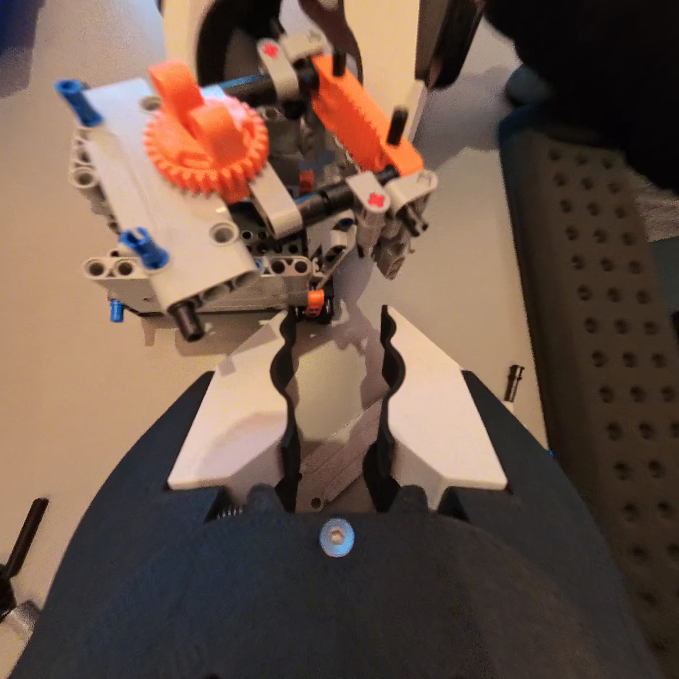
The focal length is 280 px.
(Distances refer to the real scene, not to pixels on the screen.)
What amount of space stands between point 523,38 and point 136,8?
262mm

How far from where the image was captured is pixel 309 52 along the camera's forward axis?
9.0 centimetres

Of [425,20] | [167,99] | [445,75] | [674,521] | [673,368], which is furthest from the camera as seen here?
[673,368]

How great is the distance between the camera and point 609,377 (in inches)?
6.89

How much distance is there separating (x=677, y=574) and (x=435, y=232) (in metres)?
0.238

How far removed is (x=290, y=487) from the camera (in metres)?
0.145

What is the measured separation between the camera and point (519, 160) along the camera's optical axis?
211 mm

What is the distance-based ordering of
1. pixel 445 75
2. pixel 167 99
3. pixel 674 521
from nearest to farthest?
pixel 167 99, pixel 445 75, pixel 674 521

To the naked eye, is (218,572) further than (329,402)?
No

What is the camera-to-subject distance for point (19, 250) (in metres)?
0.153

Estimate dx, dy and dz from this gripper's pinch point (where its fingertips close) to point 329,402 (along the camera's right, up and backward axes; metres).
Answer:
(-0.006, -0.052, -0.013)

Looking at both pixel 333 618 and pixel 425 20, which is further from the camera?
pixel 425 20

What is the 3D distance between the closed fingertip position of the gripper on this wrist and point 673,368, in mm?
221

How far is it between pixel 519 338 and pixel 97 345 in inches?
9.99

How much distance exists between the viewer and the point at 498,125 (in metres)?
0.232

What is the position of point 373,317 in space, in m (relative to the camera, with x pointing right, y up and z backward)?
(0.021, 0.014, -0.180)

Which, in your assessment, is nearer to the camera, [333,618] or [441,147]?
[333,618]

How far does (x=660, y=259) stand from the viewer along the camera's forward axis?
0.348m

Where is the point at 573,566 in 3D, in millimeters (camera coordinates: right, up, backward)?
(40, -39, -49)

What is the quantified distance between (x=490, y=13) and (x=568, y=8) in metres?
0.042

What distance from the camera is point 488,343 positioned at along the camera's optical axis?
0.189 meters

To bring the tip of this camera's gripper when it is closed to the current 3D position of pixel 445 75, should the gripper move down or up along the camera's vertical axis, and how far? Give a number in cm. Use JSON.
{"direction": "up", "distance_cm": 9.8}

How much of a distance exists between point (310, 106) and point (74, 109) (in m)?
0.067

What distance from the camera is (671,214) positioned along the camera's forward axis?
1.276 meters

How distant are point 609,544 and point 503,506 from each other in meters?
0.170

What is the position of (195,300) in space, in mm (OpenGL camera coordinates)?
(-35, 9, -68)

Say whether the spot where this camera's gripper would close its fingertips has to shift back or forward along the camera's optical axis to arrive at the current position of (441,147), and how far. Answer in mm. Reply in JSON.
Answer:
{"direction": "forward", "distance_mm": 66}
